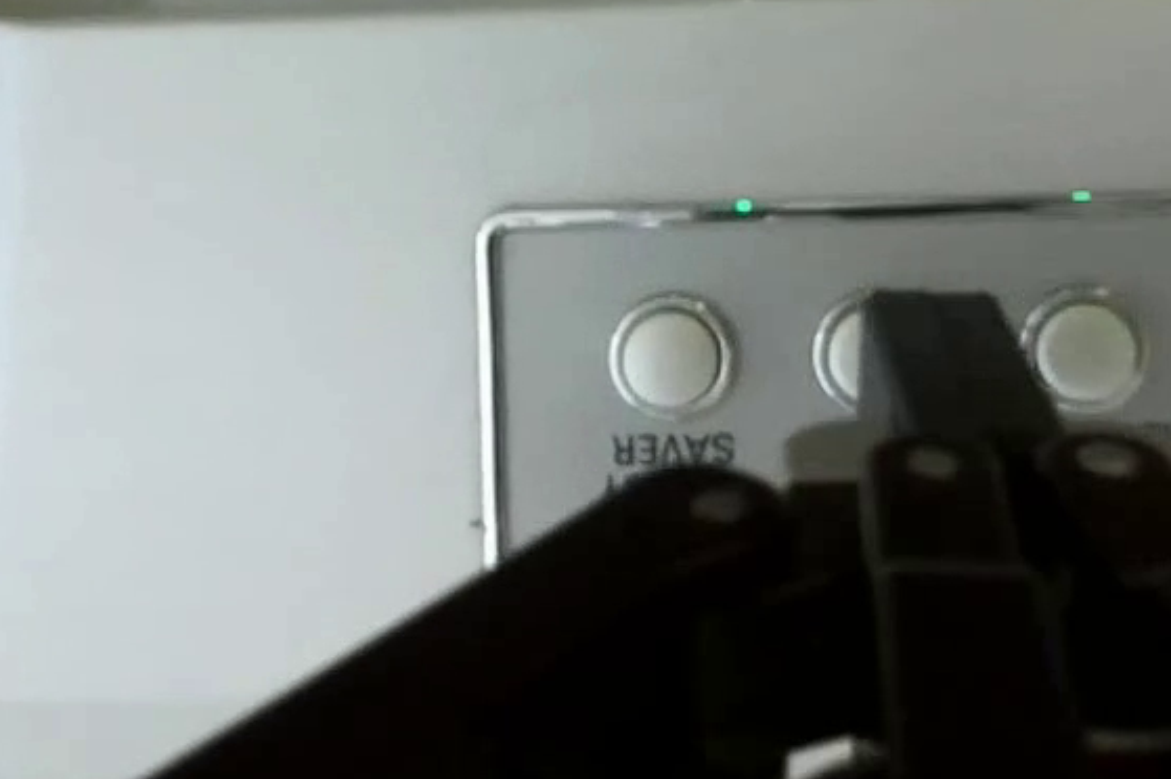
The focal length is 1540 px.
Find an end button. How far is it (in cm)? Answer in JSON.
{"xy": [671, 359], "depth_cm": 19.6}
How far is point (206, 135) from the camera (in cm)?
20.2
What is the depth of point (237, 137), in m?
0.20
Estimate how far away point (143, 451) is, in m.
0.20
